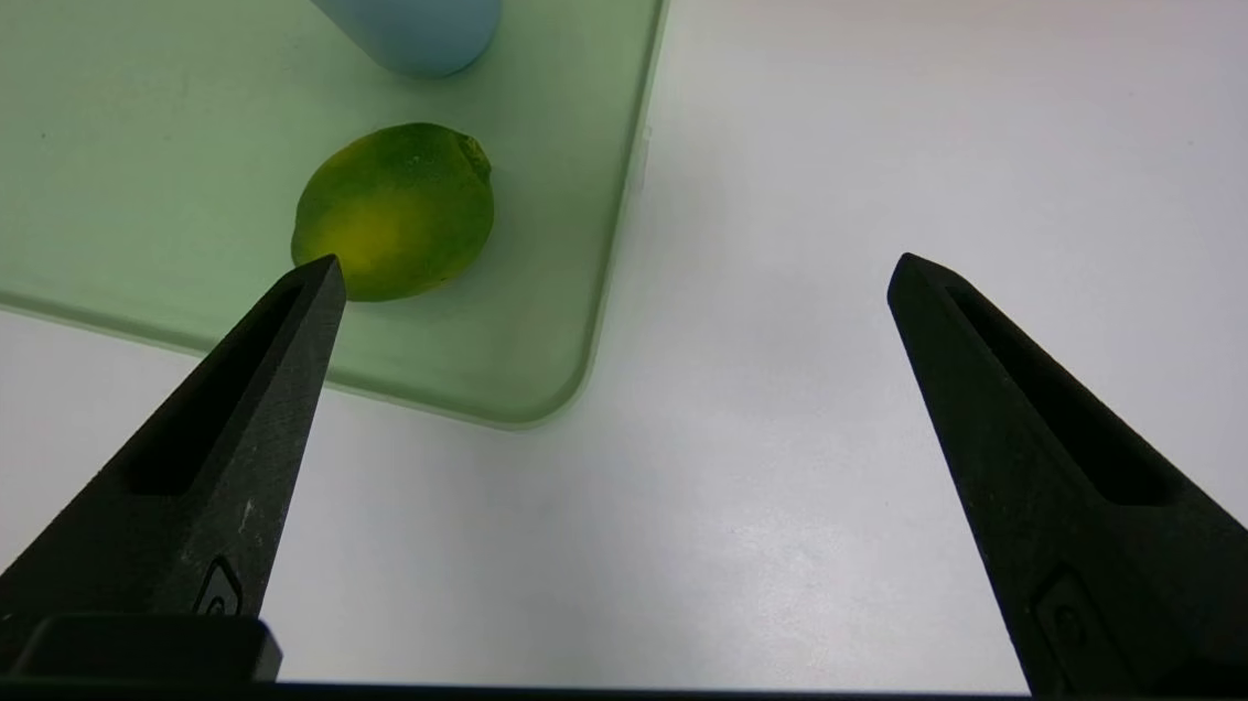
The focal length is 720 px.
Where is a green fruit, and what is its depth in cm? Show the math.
Location: (397, 197)
Edges: (295, 220), (492, 204)
Span in the image = √((492 - 295)² + (220 - 204)²) = 198 px
Real span ≈ 7.6 cm
Distance = focal length · real span / span in the image = 720 · 7.6 / 198 = 27.6 cm
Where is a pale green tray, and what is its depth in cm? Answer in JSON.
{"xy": [122, 90], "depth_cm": 34.8}
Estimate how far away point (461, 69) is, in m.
0.33
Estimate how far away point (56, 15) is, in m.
0.35
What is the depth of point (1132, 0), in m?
0.29
